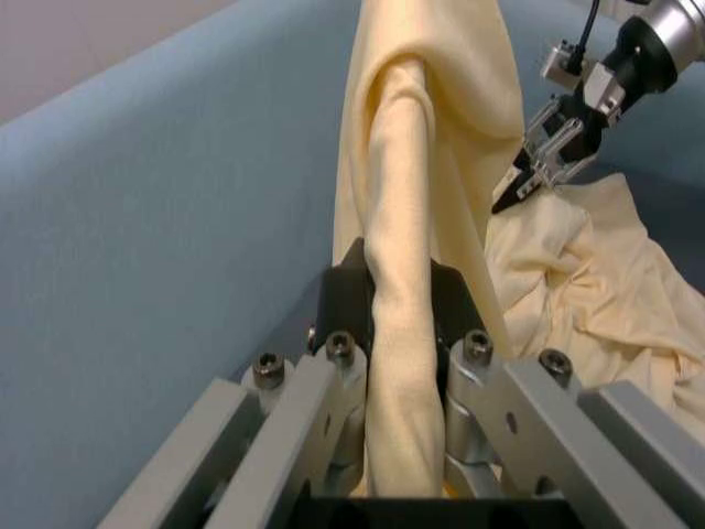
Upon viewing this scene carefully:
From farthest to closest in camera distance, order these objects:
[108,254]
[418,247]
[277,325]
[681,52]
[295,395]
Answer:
[277,325], [108,254], [681,52], [418,247], [295,395]

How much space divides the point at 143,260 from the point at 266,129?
0.243m

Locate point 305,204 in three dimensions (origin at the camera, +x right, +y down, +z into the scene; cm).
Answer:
(-8.3, -8.9, 68.6)

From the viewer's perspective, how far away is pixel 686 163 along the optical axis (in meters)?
0.559

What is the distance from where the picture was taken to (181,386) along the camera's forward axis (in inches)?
23.12

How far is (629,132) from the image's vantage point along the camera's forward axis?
59.1 centimetres

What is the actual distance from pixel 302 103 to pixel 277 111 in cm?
5.4

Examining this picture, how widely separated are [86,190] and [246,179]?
0.220m

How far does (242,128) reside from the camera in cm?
56.8

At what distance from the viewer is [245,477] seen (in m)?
0.061

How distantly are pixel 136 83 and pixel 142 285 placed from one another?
0.208 m

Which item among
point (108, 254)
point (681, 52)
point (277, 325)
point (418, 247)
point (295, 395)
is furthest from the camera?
point (277, 325)

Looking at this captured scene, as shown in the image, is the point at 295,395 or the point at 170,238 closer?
the point at 295,395

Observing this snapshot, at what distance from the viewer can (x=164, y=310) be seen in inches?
21.24

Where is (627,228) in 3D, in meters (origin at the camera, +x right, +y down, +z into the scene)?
(0.394, -0.040, 0.499)

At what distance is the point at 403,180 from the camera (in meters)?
0.111

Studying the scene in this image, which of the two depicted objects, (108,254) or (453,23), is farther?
(108,254)

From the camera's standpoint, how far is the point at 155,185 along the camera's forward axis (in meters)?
0.495

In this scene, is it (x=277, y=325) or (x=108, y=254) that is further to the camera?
(x=277, y=325)

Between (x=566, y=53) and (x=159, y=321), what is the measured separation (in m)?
0.597

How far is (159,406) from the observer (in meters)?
0.569

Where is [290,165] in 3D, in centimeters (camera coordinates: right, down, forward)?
(-10.6, -13.6, 64.4)

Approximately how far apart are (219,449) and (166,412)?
0.598 meters
